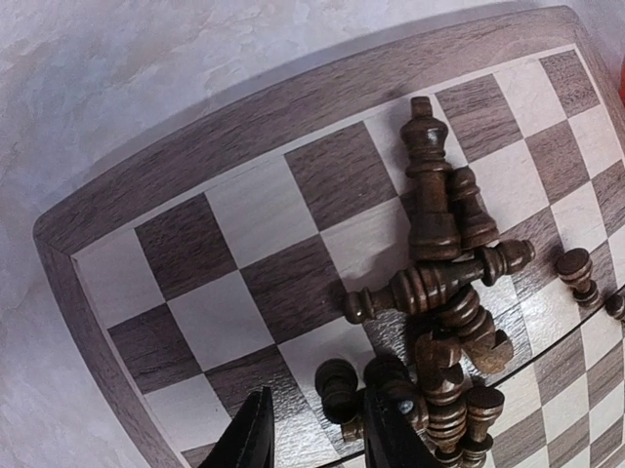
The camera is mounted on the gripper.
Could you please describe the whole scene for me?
A wooden chessboard with light and dark squares rests on a pale, mottled surface. Several dark brown chess pieces lie on it, many of them gathered in a loose pile. Two dark gripper fingers reach in from the bottom edge of the photo.
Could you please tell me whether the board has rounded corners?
Yes, the corner of the board that can be seen is rounded.
Is point (463, 412) nearer than 5 cm to the camera or not?
No.
How much is the distance from point (317, 450) to the board at (244, 108)? Reply in plain English.
The distance of point (317, 450) from the board at (244, 108) is about 13.4 cm.
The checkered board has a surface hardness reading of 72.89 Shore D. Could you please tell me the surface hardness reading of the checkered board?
The checkered board's surface hardness reading is 72.89 Shore D.
Tell me if point (317, 450) is nearer to the camera than 20 cm.
Yes.
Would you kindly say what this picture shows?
The picture shows dark brown chess pieces scattered on a checkered wooden board, with a gripper's dark fingers at the bottom edge.
Say the depth of point (263, 40). Reply in plain English.
Point (263, 40) appears at a camera distance of 13.9 cm.
